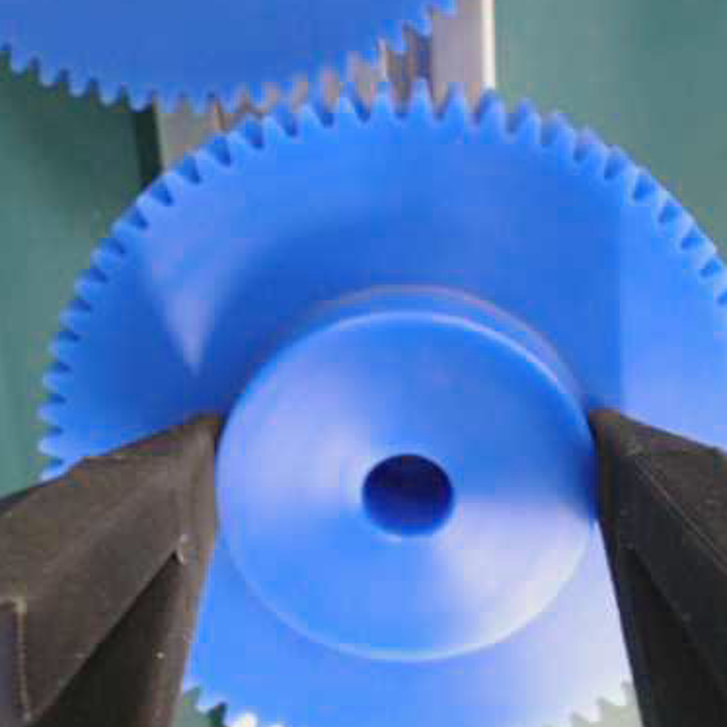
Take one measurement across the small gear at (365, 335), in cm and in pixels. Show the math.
True span ≈ 9.2 cm
Edge pixels: (232, 135), (605, 697)
Span in pixels = √((605 − 232)² + (697 − 135)²) = 675 px
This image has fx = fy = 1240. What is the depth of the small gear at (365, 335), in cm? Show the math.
Depth = focal length × true span ÷ span in pixels = 1240 × 9.2 ÷ 675 = 16.9 cm
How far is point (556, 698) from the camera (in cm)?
17.6
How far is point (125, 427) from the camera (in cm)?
16.9
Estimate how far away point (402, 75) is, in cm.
22.3
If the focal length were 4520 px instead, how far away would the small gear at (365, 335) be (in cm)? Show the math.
Depth = focal length × true span ÷ span in pixels = 4520 × 9.2 ÷ 675 = 61.6 cm
